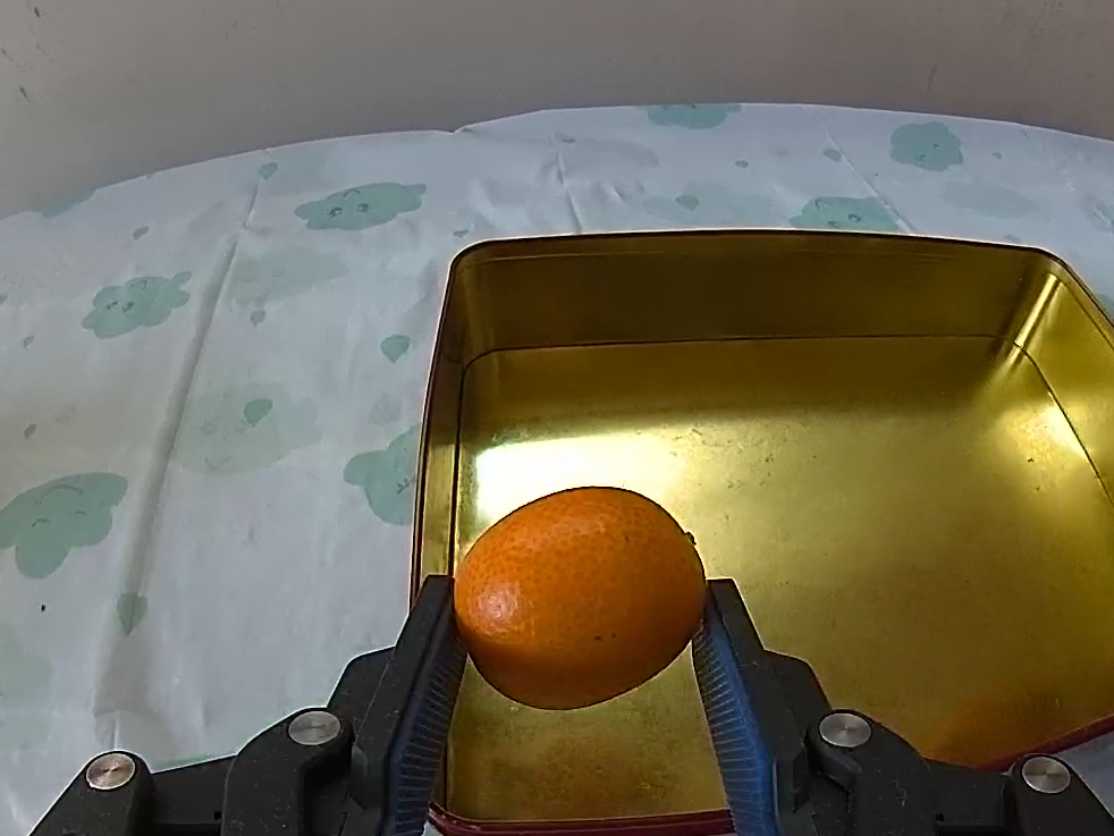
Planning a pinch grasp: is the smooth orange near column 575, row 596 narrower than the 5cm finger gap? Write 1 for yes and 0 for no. 1
